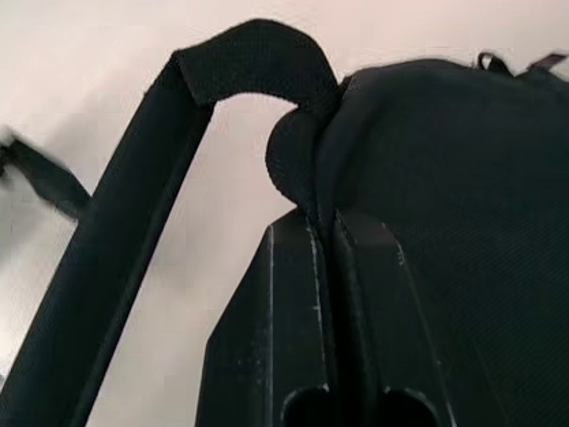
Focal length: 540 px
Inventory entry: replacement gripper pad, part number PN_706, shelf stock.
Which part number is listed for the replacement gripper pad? PN_706
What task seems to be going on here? Gripping a black bag-like item by its strap
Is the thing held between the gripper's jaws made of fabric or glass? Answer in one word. Fabric
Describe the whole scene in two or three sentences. A dark gripper with two worn, tapered jaws reaches in from the bottom of the view and closes around part of a black fabric item, which looks like a bag. A wide black strap loops up and runs down the left side, while the body of the item fills the right. Behind it all is a plain, pale surface.
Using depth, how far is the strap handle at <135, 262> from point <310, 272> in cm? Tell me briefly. Straight line: 5.8 centimeters.
